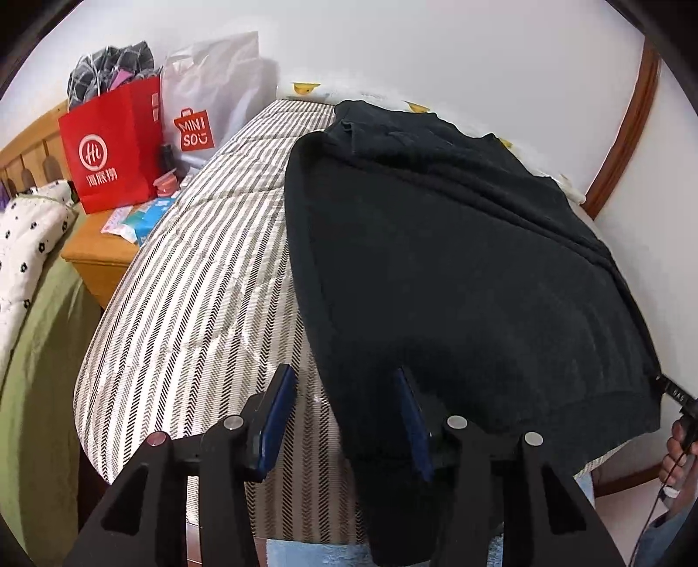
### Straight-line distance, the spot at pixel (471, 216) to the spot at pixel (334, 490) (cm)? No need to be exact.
Somewhere around 25 cm.

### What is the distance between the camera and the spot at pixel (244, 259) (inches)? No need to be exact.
Looks like 6 in.

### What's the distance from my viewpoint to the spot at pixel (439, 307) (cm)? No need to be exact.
It's 16 cm away.

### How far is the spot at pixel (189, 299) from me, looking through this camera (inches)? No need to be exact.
Around 5 in.

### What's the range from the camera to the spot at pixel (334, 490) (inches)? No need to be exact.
The camera is 4 in from the spot at pixel (334, 490).

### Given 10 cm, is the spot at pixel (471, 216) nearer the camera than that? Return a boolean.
false

